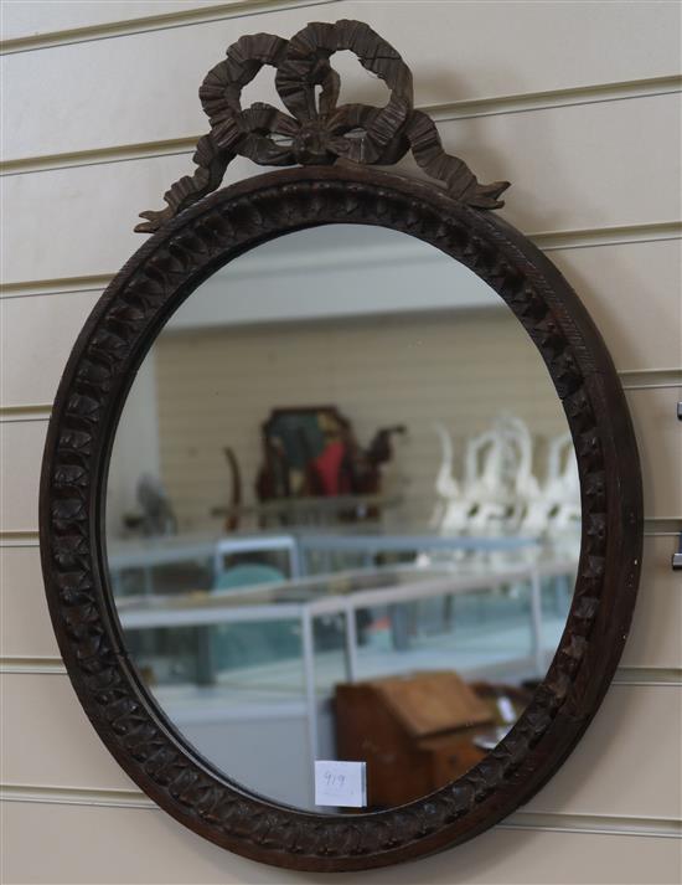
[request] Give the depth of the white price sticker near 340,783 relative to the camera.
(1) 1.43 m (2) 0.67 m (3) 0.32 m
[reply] (1) 1.43 m
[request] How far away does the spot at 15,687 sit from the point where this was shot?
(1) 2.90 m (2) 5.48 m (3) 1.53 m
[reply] (3) 1.53 m
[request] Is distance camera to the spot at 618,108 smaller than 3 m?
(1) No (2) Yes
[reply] (2) Yes
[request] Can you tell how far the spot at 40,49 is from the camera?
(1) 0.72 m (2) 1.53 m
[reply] (2) 1.53 m
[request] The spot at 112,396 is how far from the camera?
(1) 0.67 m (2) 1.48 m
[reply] (2) 1.48 m
